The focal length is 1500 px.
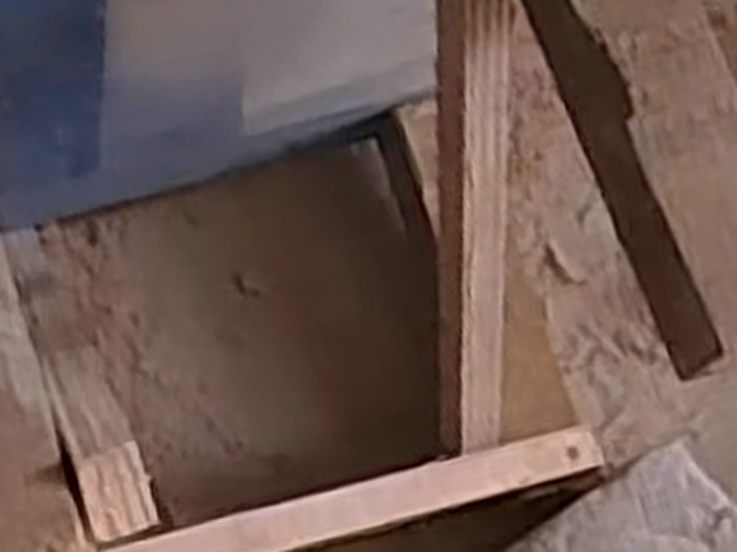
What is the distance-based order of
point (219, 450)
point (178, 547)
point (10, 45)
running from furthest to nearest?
1. point (219, 450)
2. point (178, 547)
3. point (10, 45)

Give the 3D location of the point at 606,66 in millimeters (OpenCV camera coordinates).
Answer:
(76, -67, 477)

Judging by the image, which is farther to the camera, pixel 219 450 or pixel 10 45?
pixel 219 450

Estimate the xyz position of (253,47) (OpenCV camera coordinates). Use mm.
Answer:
(-49, -97, 631)

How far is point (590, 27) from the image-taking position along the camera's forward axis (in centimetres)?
47.9

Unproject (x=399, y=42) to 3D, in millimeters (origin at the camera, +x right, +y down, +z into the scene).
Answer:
(14, -103, 658)

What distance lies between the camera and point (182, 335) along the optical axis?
0.754 metres

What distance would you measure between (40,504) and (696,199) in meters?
0.213

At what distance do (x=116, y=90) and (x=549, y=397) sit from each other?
244mm

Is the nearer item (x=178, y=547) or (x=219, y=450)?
(x=178, y=547)

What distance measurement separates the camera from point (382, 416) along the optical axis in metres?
0.734

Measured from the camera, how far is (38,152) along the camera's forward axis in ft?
2.132

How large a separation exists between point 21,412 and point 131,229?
0.355 m

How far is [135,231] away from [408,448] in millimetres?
181

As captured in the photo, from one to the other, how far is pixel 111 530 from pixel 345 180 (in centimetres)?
38.9

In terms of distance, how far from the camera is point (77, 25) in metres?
0.551

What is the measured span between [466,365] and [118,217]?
223 millimetres

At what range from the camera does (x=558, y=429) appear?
2.289 ft

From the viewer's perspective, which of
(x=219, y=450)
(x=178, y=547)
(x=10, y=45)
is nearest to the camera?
(x=10, y=45)

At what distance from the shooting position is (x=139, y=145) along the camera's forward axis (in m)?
0.686

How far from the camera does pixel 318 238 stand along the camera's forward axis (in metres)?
0.775

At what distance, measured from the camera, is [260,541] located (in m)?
0.649
